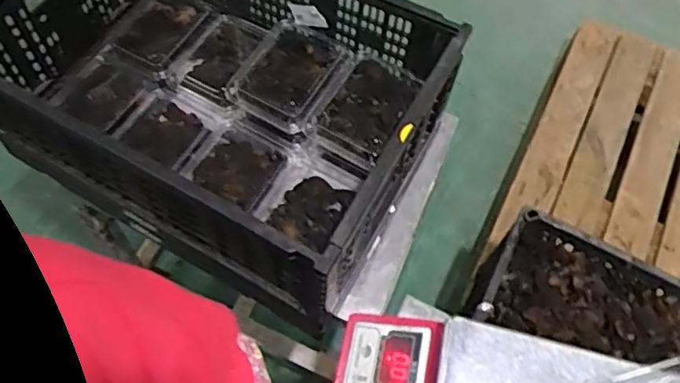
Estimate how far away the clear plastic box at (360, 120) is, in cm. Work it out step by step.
Edges: (405, 74), (353, 163)
True size: about 15.3 cm
Apparent size = sqrt((405 - 353)^2 + (163 - 74)^2) = 103 px
Focal length: about 610 px
Distance from the camera = focal length * true size / apparent size = 610 * 15.3 / 103 = 90.6 cm
